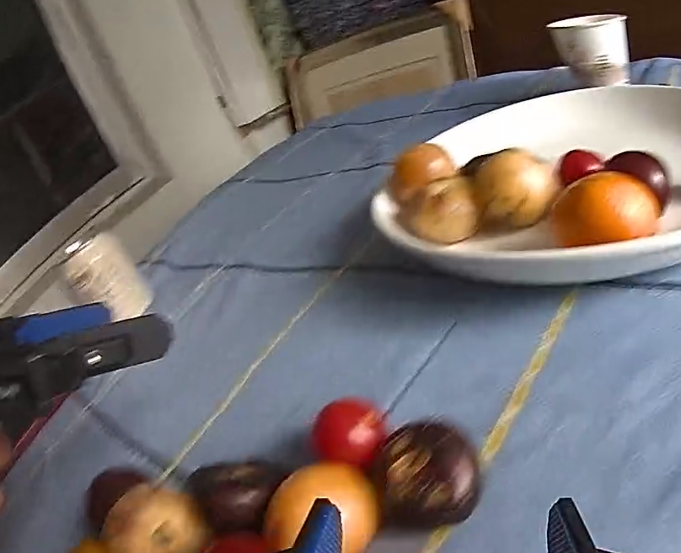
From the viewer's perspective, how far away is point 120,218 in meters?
1.418

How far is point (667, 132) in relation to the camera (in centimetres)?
31.2

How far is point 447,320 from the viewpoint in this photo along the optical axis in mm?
250

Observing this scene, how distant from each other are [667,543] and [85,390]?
42.2cm

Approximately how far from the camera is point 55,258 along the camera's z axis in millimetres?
1296

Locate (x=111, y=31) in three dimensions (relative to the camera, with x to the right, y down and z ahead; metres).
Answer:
(-0.702, -0.747, 1.320)

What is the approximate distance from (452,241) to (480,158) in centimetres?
8.1

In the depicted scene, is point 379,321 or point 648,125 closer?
point 379,321

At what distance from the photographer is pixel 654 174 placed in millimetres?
218

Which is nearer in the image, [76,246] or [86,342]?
[86,342]

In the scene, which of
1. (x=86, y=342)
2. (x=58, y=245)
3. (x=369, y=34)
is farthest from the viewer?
(x=369, y=34)

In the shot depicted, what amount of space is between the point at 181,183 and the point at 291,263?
4.168ft

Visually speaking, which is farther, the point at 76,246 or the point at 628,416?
the point at 76,246

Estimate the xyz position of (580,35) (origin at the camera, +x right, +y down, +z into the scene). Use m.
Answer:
(0.204, -0.236, 0.411)

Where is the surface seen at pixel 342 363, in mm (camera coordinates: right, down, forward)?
(1, 43, 259)

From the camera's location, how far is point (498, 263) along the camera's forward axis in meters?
0.212

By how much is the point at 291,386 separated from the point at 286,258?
158 mm

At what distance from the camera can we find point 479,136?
38.6 centimetres

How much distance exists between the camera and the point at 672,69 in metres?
0.439

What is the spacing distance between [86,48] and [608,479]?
1658 mm

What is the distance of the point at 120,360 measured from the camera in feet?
0.637

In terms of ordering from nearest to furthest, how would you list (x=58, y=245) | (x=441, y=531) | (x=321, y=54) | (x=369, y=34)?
1. (x=441, y=531)
2. (x=58, y=245)
3. (x=369, y=34)
4. (x=321, y=54)

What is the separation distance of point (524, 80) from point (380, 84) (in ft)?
3.203
